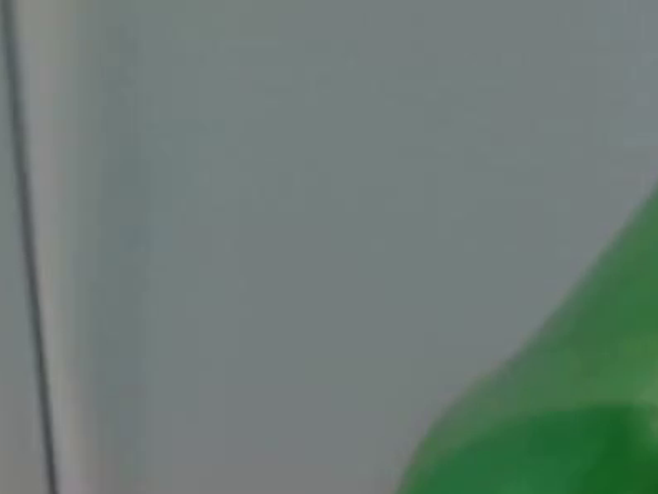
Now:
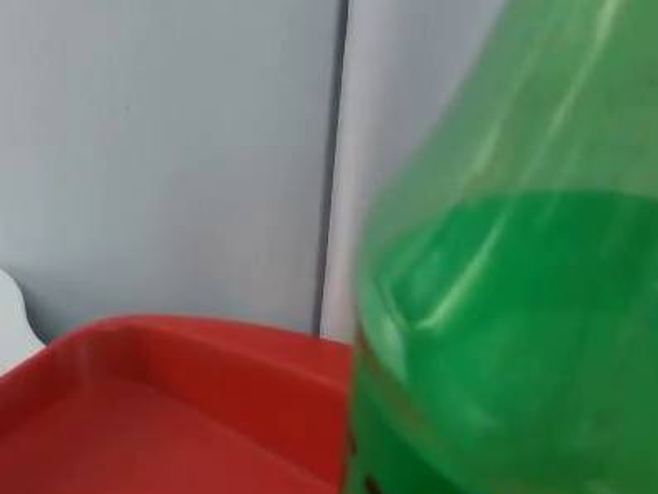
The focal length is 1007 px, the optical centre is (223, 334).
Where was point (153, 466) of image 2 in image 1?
out of view
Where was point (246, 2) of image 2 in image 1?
out of view
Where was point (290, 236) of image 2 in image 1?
out of view
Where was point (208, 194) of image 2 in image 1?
out of view
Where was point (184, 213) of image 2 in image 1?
out of view
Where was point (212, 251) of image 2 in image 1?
out of view
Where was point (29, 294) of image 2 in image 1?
out of view
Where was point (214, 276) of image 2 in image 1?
out of view
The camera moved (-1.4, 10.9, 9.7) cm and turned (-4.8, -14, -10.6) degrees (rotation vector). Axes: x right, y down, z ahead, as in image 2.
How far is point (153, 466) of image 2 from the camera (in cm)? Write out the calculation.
In image 1: out of view, so can't triangulate
Depth ≈ 31.5 cm
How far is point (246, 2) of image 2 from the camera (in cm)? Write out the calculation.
In image 1: out of view, so can't triangulate
Depth ≈ 26.3 cm
